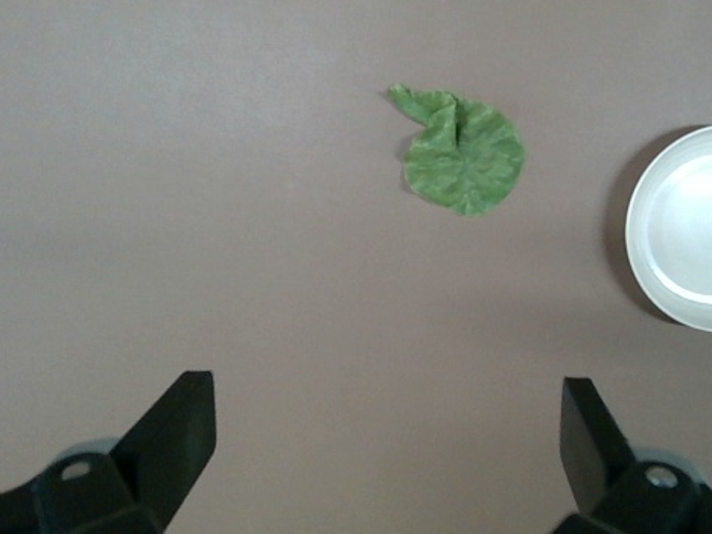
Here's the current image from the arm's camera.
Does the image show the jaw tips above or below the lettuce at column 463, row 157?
Below
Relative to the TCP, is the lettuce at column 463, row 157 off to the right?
Yes
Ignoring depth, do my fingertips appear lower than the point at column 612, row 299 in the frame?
Yes
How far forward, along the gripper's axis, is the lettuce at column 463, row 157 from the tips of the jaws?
~40.0 cm
